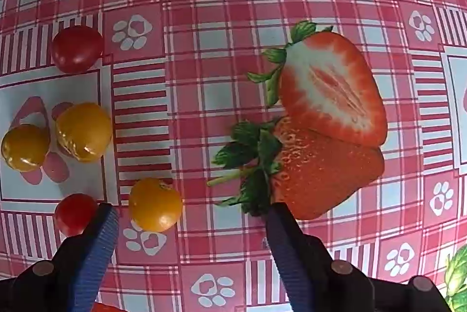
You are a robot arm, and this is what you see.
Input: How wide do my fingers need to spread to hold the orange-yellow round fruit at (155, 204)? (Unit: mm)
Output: 22
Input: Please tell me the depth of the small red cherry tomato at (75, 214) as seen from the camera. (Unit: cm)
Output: 11.6
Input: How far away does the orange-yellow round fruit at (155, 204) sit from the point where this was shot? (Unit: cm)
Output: 11.2
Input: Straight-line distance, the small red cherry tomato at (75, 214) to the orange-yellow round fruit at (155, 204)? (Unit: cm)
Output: 3.6
